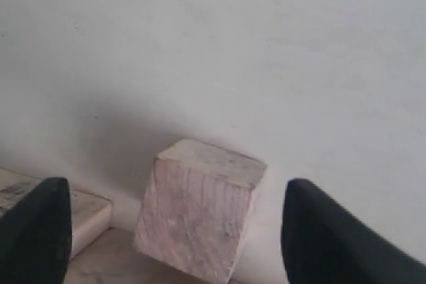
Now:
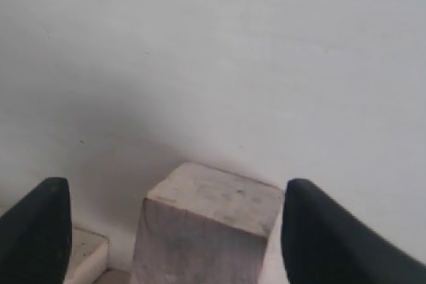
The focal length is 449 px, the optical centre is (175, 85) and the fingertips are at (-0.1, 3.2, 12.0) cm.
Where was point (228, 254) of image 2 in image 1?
[221, 203]
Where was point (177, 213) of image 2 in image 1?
[182, 171]
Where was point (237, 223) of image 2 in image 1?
[229, 179]
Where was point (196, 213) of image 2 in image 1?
[197, 171]
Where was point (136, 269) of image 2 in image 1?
[143, 216]
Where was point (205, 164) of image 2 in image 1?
[202, 140]
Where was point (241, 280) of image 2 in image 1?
[230, 224]
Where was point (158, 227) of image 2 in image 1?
[165, 182]
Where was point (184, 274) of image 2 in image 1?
[183, 219]
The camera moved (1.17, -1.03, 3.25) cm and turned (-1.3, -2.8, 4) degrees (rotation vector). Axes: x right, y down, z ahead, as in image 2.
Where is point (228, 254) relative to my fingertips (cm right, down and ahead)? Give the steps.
In image 1: (221, 203)
Lens distortion: small
With the camera's turn undone = (221, 203) rotated by (1.3, 2.8, -4) degrees = (251, 189)
Disparity in y = 189 - 254 = -65 px
Pixels from centre = 189 - 85 = 104 px
Depth = (focal length * move down - pixels from centre * move ahead) / disparity = (449 * (-1.03) - 104 * 3.25) / (-65) = (-462.47 - 338) / (-65) = -800.47 / (-65) = 12.3 cm
Right of the camera = (x - centre x) * depth / focal length = (228 - 175) * 12.3 / 449 = 1.5 cm
Down from the camera = (y - centre y) * depth / focal length = (254 - 85) * 12.3 / 449 = 4.6 cm
From the fingertips = (right, down, depth) - fingertips = (1.5, 4.6, 12.3) - (-0.1, 3.2, 12.0) = (1.6, 1.4, 0.3) cm
Would closing now pinch that exact spot? maybe
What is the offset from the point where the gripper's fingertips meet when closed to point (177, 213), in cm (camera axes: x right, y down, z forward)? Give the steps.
In image 1: (182, 171)
Lens distortion: small
With the camera's turn undone = (182, 171) rotated by (1.3, 2.8, -4) degrees = (210, 159)
Disparity in y = 159 - 213 = -54 px
Pixels from centre = 159 - 85 = 74 px
Depth = (focal length * move down - pixels from centre * move ahead) / disparity = (449 * (-1.03) - 74 * 3.25) / (-54) = (-462.47 - 240.5) / (-54) = -702.97 / (-54) = 13.0 cm
Right of the camera = (x - centre x) * depth / focal length = (177 - 175) * 13.0 / 449 = 0.1 cm
Down from the camera = (y - centre y) * depth / focal length = (213 - 85) * 13.0 / 449 = 3.7 cm
From the fingertips = (right, down, depth) - fingertips = (0.1, 3.7, 13.0) - (-0.1, 3.2, 12.0) = (0.2, 0.5, 1.0) cm
Would closing now pinch that exact spot? maybe
